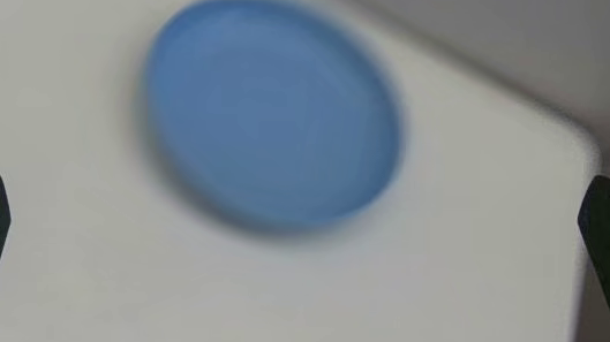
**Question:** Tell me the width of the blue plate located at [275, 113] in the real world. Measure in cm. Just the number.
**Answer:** 19.9

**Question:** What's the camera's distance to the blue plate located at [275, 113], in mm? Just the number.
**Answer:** 563

